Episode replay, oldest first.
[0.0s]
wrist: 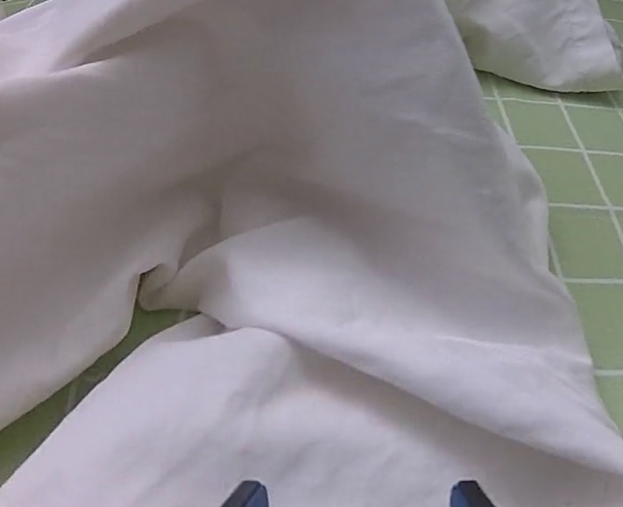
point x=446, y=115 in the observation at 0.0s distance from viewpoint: 20.4 cm
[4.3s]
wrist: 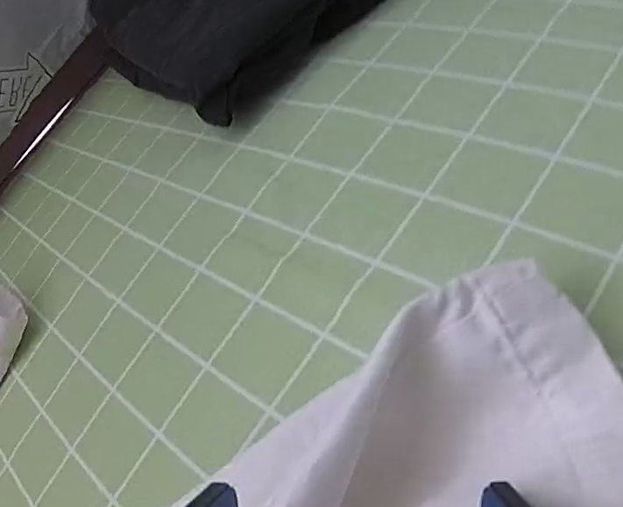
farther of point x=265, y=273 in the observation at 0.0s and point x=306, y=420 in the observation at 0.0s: point x=265, y=273 in the observation at 0.0s
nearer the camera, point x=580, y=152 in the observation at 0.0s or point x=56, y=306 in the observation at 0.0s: point x=56, y=306 in the observation at 0.0s
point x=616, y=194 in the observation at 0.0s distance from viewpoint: 31.0 cm
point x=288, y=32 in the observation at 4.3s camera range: 40.0 cm
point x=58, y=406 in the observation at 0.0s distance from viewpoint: 22.7 cm
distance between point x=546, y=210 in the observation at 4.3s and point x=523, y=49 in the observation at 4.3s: 11.5 cm
